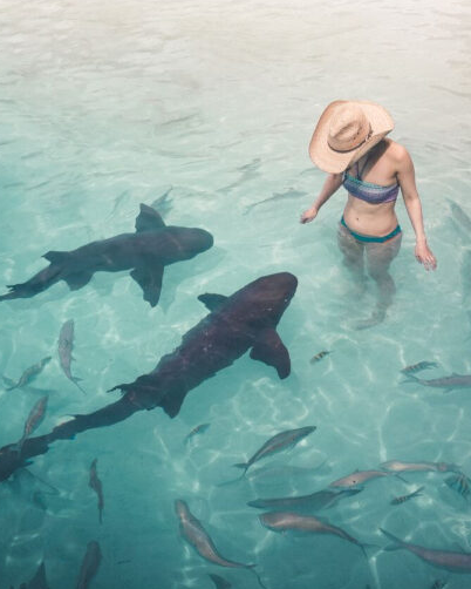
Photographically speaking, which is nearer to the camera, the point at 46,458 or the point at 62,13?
the point at 46,458

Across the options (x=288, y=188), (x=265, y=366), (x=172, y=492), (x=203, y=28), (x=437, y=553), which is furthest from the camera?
(x=203, y=28)

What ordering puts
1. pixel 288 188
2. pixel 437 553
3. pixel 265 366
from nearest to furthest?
pixel 437 553
pixel 265 366
pixel 288 188

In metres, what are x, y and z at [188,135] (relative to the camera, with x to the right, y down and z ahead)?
(-1.13, -3.79, 10.76)

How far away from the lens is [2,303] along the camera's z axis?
7.43 meters

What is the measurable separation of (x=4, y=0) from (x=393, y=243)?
21.2 metres

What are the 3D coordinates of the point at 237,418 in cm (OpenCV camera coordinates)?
(2, 161, 600)

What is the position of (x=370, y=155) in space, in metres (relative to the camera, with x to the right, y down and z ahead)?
(1.43, -1.47, 4.76)

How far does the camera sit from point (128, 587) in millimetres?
4774

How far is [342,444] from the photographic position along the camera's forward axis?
5679 mm

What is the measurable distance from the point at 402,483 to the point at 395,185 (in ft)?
11.0

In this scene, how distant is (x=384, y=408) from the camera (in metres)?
5.92

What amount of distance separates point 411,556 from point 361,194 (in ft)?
12.6

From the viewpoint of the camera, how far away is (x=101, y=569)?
191 inches

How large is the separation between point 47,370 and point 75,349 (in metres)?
0.48

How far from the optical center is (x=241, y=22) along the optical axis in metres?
16.3

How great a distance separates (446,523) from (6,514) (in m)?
4.86

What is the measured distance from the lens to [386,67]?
13362mm

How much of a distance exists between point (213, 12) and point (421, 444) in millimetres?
17443

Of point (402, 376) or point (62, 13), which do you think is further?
point (62, 13)

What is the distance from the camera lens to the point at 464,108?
11.2 m

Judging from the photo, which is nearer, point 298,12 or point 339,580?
point 339,580

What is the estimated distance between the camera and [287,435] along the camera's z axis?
5.13 meters
